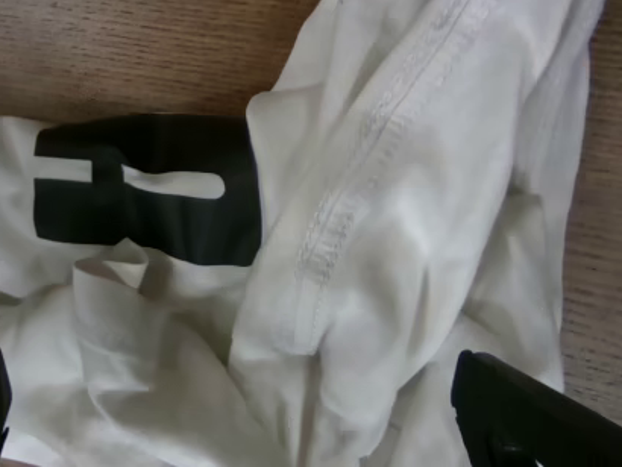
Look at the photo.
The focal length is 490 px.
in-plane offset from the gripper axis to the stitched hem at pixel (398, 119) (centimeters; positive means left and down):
(-3.6, -4.0)
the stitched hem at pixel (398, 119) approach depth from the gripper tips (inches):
1.5
